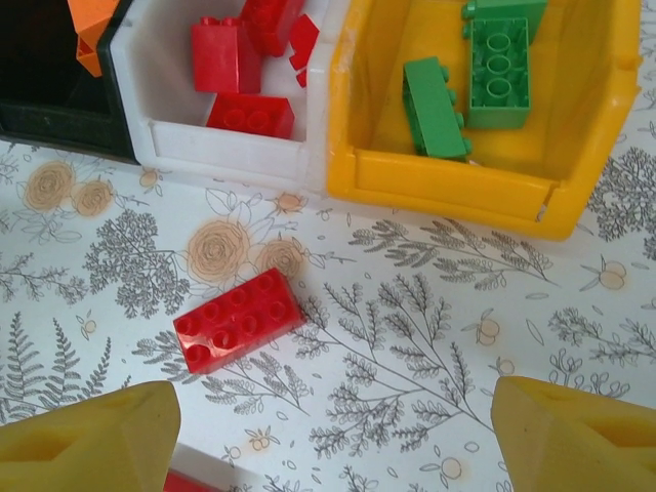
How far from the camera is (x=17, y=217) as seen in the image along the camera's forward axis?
0.927 feet

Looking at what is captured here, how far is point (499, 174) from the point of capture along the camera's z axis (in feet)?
0.599

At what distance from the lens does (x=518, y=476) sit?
0.274ft

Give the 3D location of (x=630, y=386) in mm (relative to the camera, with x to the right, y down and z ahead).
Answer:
(140, 66, 185)

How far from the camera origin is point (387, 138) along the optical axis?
0.805 ft

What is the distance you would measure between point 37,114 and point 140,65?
0.304ft

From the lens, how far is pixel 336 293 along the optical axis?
22.4 cm

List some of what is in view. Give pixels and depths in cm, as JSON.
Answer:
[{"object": "red brick", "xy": [237, 320], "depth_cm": 20.8}, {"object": "yellow bin", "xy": [451, 185], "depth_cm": 19.0}, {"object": "white bin", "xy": [227, 154], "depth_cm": 22.1}]

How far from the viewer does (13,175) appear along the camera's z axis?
0.296 meters

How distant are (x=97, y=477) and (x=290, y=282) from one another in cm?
16.9

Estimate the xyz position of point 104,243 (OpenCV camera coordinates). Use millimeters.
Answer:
(-150, -2, 262)

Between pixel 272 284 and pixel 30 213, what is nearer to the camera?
pixel 272 284

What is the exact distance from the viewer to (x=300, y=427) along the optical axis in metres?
0.205

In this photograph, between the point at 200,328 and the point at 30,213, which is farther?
the point at 30,213

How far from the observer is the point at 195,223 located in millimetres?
255

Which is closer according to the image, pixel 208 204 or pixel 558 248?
pixel 558 248

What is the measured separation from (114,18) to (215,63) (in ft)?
0.185

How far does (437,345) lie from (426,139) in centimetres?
10.6
